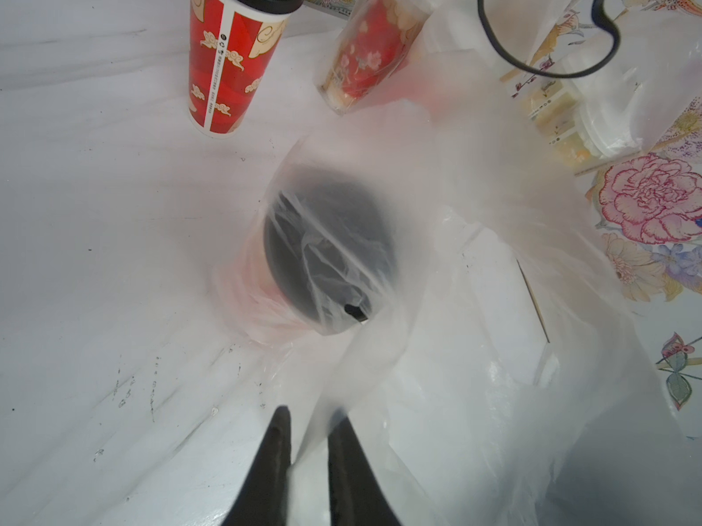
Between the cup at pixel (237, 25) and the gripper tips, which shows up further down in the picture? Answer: In the picture, the gripper tips appear further down.
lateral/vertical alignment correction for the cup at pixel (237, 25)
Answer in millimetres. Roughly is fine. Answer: 55 millimeters left and 130 millimeters up should do it.
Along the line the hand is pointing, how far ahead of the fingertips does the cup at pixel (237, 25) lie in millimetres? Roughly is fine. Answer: Approx. 207 millimeters.
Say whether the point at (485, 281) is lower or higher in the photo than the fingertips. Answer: In the photo, the point at (485, 281) appears higher than the fingertips.
